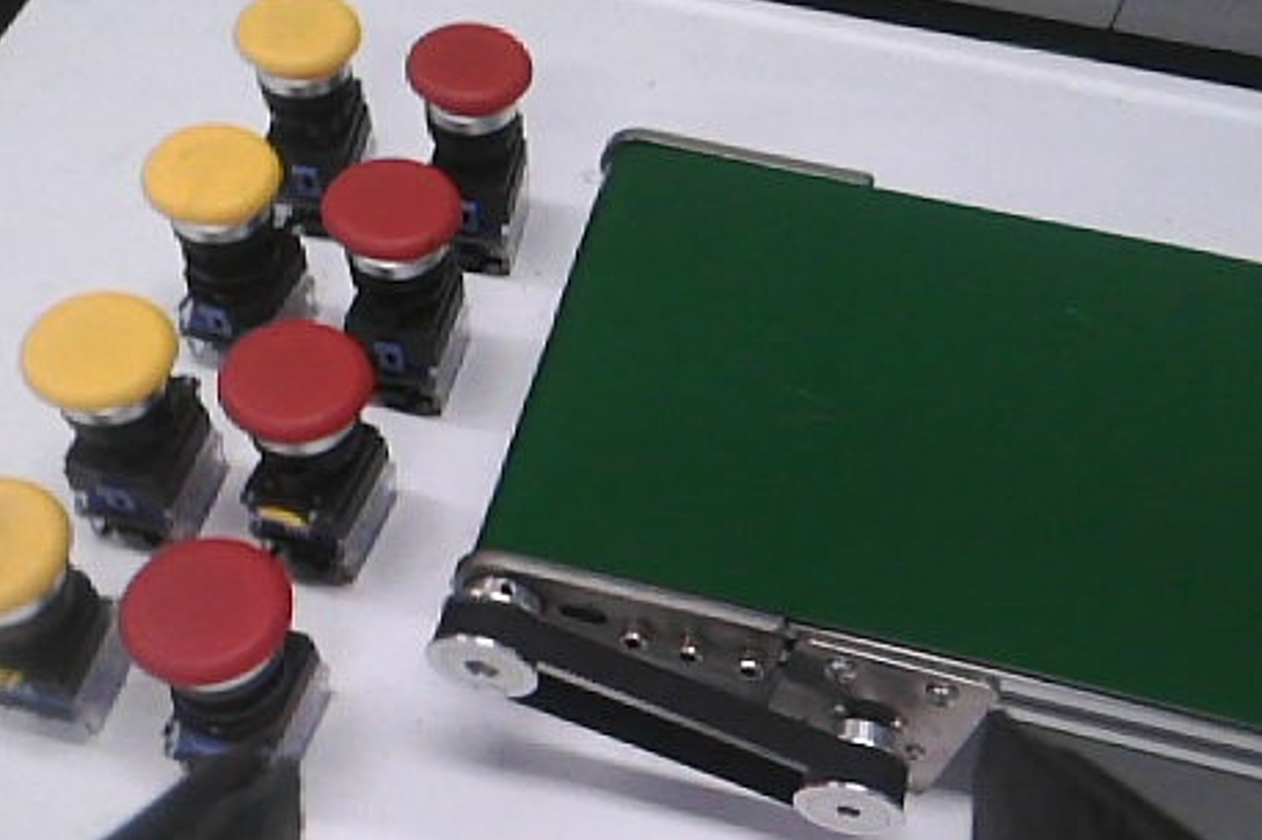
[request] Is the red button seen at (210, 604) under 2.2 inches wide? Write 1 for yes and 0 for no.
[reply] 1
[request] Right or left: which way would the red button need to move to be horizontally centred in the frame?
[reply] right
